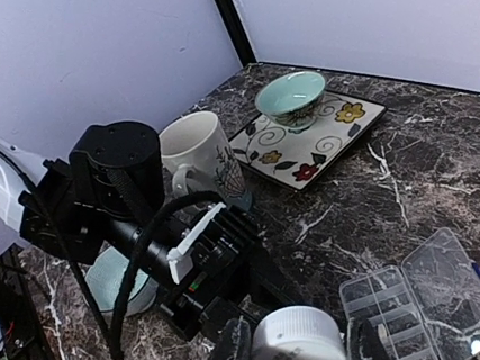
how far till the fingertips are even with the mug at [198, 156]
12.9 in
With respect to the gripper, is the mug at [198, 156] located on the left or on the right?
left
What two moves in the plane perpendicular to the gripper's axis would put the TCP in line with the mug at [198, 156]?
4.6 in to the left, 4.7 in down
